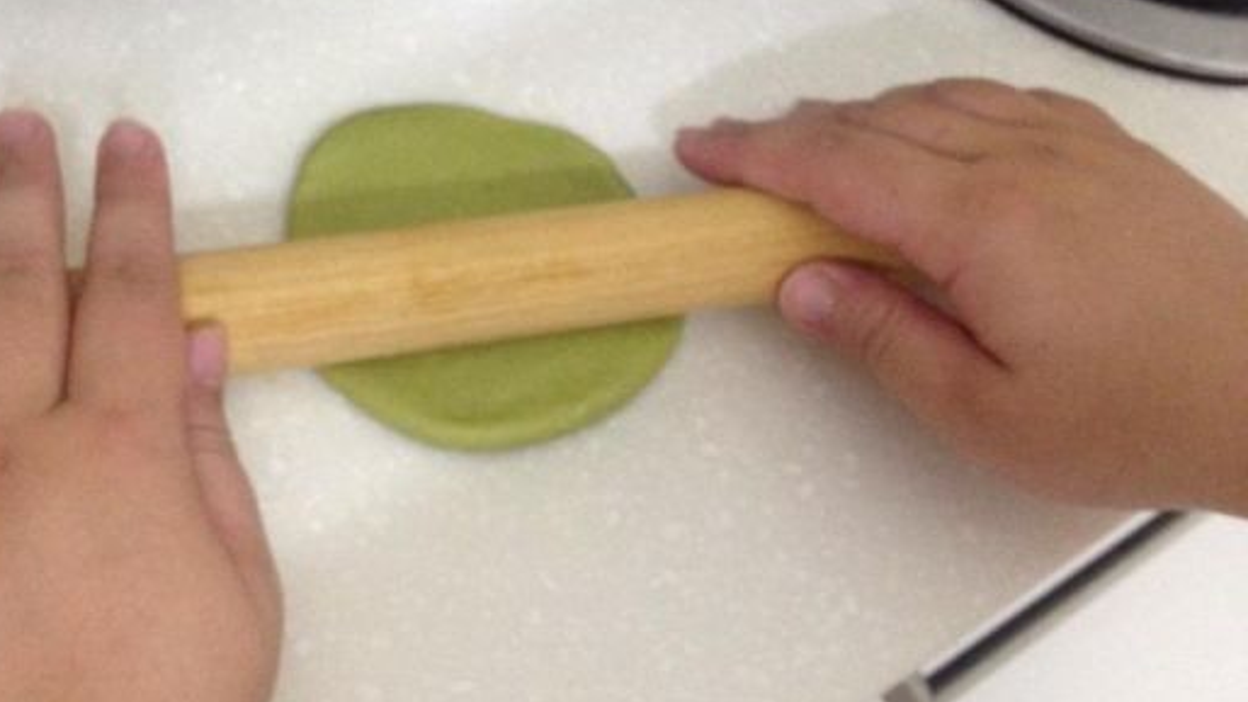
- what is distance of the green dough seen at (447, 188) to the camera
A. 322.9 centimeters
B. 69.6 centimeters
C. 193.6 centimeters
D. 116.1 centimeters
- B
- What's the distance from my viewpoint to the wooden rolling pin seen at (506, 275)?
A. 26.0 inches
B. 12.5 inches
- A
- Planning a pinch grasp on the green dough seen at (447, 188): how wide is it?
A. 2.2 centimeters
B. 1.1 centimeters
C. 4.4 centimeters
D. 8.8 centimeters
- D
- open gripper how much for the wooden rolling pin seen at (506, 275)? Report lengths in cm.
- 2.8 centimeters
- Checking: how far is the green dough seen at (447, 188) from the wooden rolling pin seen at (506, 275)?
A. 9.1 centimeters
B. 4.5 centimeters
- B
